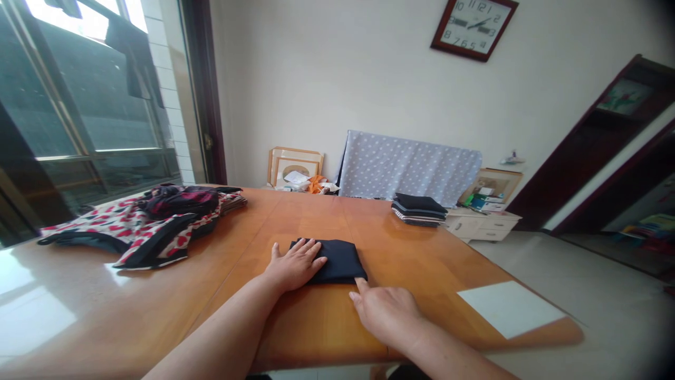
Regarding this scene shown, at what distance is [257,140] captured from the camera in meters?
1.589

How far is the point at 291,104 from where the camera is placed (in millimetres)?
1459

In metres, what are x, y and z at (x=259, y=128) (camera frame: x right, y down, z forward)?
(-0.727, -0.802, 1.537)

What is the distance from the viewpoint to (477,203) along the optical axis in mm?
1952

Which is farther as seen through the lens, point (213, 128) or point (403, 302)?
point (213, 128)

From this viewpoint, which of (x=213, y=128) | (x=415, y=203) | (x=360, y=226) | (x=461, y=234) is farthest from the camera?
(x=461, y=234)

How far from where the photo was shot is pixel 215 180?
1.394 metres

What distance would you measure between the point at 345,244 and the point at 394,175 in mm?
1265

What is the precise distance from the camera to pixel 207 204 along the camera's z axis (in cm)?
52.1

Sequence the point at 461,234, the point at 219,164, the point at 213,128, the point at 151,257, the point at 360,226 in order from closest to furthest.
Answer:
the point at 151,257 < the point at 360,226 < the point at 213,128 < the point at 219,164 < the point at 461,234

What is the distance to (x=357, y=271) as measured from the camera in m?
0.383

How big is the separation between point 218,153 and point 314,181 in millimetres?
782

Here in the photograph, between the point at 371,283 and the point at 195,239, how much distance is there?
1.586 feet

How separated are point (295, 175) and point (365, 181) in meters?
0.652

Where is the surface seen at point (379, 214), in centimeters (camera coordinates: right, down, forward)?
(19.3, 12.3, 80.2)

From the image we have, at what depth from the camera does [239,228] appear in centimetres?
53.0

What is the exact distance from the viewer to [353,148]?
52.86 inches

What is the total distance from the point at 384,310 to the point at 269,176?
164.4 cm

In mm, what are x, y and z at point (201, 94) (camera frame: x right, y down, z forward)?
(-857, -830, 1049)

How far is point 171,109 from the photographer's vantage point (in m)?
1.115

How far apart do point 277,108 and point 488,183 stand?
9.901ft

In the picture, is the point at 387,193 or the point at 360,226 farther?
the point at 387,193
